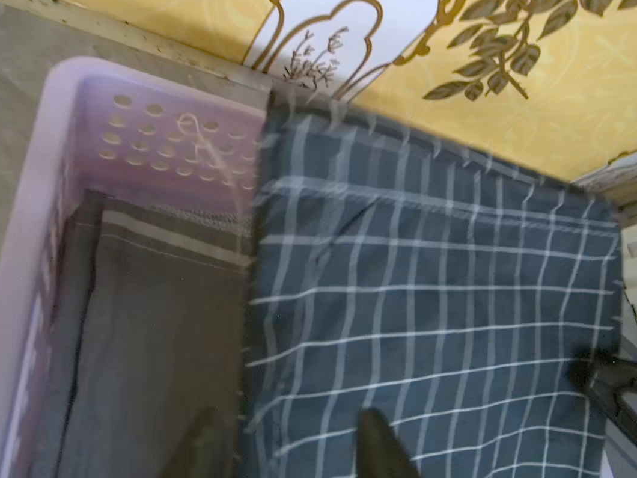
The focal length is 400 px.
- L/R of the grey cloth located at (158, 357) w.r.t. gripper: Left.
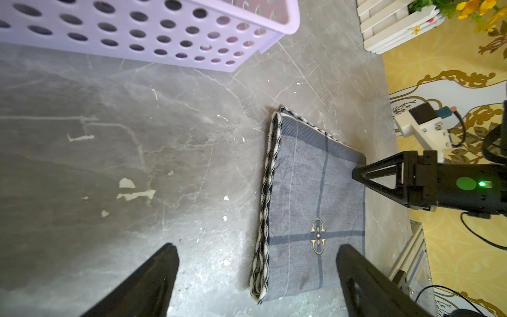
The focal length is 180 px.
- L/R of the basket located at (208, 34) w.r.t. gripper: Left.
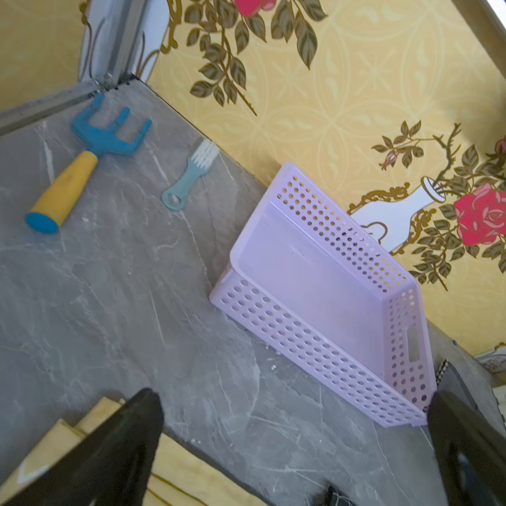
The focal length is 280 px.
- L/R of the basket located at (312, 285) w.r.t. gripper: Right.
